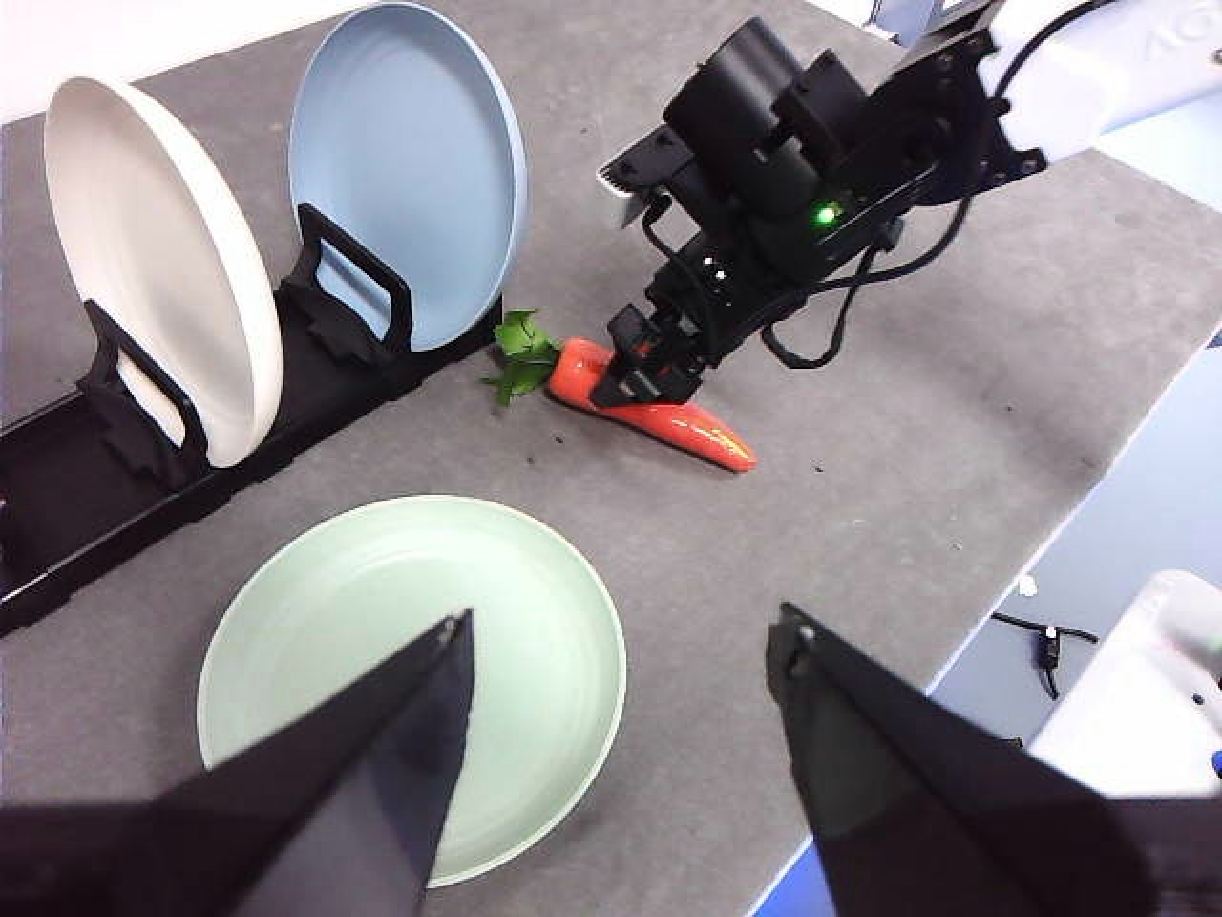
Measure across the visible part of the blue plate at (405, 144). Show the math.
True span: about 17.8 cm
Opposite edges: (320, 47), (507, 272)
Span in the image = sqrt((507 - 320)^2 + (272 - 47)^2) = 293 px
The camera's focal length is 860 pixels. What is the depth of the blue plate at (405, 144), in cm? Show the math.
Distance = focal length * true span / span in the image = 860 * 17.8 / 293 = 52.2 cm
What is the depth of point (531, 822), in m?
0.393
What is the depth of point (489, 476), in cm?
52.3
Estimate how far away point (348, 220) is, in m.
0.558
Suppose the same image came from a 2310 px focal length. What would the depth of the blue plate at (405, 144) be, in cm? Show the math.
Distance = focal length * true span / span in the image = 2310 * 17.8 / 293 = 140.3 cm
